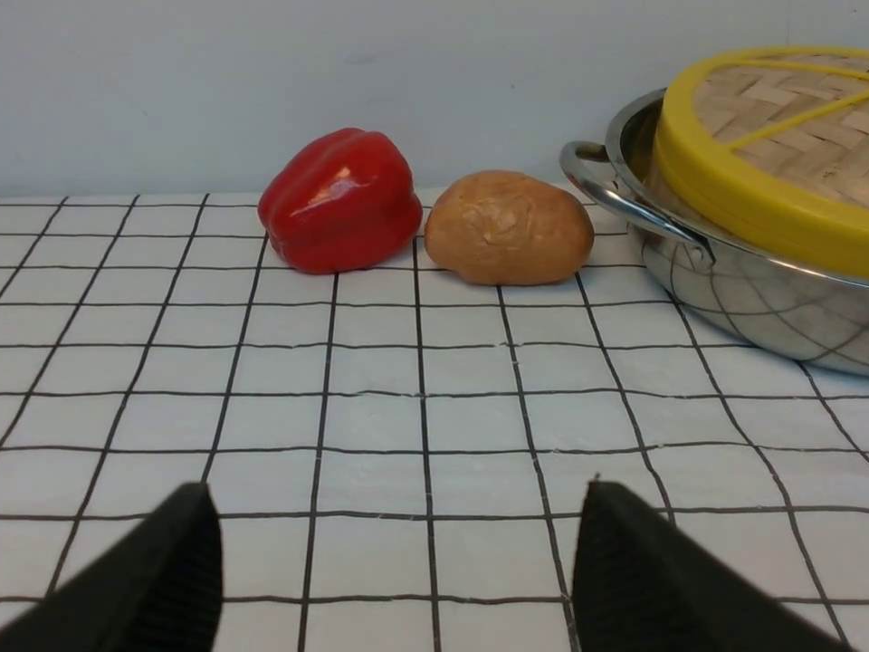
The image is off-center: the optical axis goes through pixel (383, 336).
Prompt: Write the position of the brown potato relative to the camera as x, y, z, in cm, using the axes x right, y down, z forward.
Response: (6.8, -5.5, 43.3)

Prompt: Report the vector from the camera to the red pepper as three numbers in cm, with axes x right, y down, z forward.
Response: (-2.3, -7.0, 45.5)

